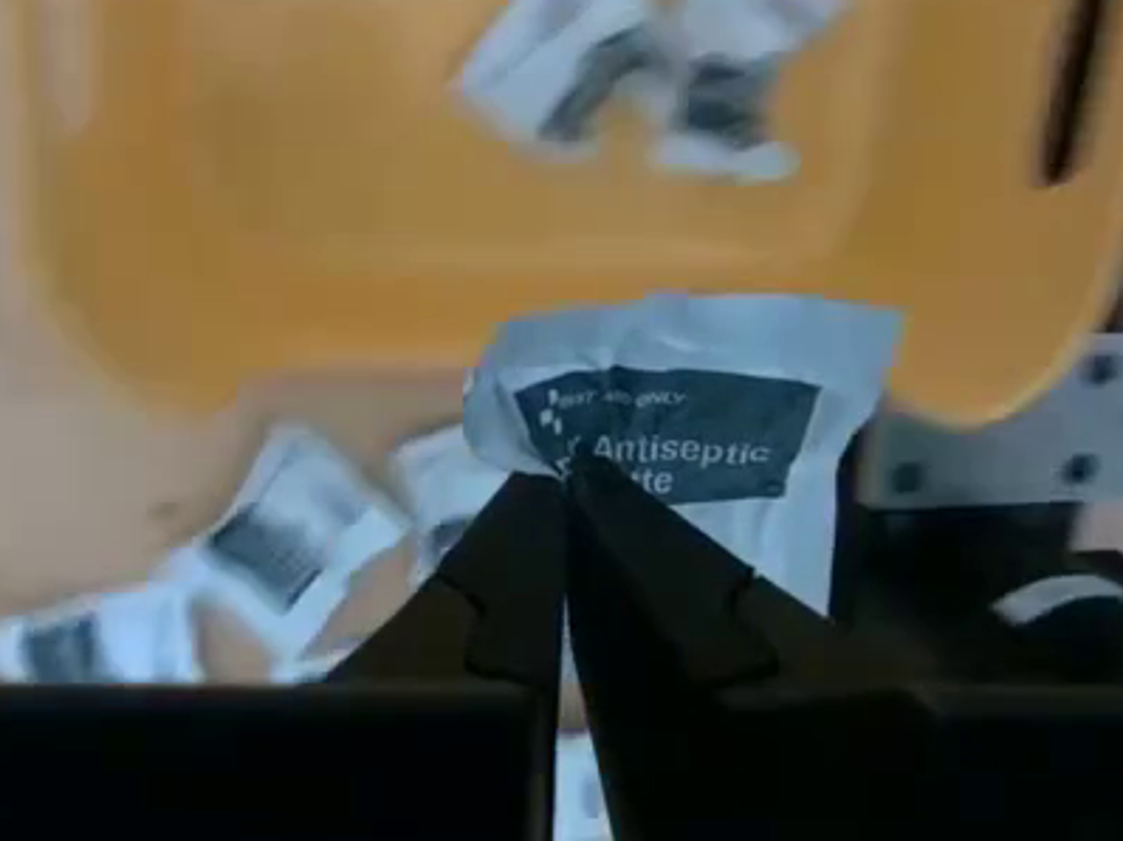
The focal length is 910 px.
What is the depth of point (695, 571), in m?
0.07
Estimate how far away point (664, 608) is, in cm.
6.8
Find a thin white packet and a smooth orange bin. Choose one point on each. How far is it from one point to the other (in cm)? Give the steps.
Thin white packet: pixel (308, 526), depth ≈ 25.7 cm
Smooth orange bin: pixel (289, 221), depth ≈ 23.1 cm
Offset in the image plane ≈ 8.2 cm
Depth offset = 25.7 − 23.1 = 2.6 cm
Distance = √(offset in the image plane² + depth offset²) = √(8.2² + 2.6²) = 8.6 cm
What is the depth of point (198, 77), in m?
0.22
